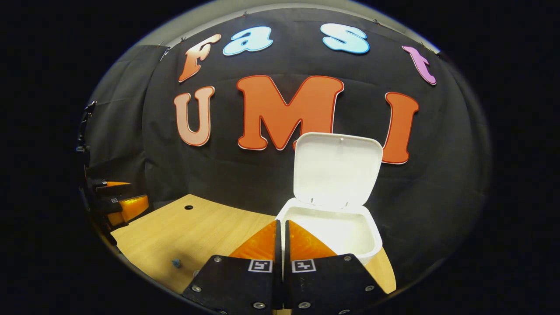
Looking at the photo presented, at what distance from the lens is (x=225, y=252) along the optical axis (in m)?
0.357

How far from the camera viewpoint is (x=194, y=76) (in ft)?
1.469

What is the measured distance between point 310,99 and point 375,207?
0.535m

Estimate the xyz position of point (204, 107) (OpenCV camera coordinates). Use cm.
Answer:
(-31.9, -25.5, 48.4)

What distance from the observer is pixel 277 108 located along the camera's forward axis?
1.406 ft

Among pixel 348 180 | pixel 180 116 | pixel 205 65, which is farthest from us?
pixel 180 116

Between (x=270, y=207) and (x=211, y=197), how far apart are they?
33.5 cm

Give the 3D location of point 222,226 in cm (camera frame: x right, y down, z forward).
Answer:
(-25.3, 31.8, 50.0)

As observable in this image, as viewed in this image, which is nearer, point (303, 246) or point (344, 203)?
point (303, 246)

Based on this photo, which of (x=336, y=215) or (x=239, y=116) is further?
(x=239, y=116)

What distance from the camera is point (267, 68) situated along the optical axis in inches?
15.32

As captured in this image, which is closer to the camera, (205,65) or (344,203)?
(344,203)

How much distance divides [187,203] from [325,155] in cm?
76.5

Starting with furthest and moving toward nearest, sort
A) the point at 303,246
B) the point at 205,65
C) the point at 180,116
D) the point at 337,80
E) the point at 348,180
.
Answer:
the point at 180,116
the point at 205,65
the point at 337,80
the point at 348,180
the point at 303,246

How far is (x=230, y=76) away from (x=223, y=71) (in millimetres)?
57

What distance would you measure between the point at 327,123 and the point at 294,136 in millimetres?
120

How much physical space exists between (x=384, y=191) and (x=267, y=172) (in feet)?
1.563

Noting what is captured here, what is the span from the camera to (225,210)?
0.631 meters

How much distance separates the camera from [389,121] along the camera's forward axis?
352mm

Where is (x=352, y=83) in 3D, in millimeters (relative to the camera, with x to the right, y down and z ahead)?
(233, -287, 347)

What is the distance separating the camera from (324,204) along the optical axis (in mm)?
311

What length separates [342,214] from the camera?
286 mm

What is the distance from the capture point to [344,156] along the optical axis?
0.264 metres
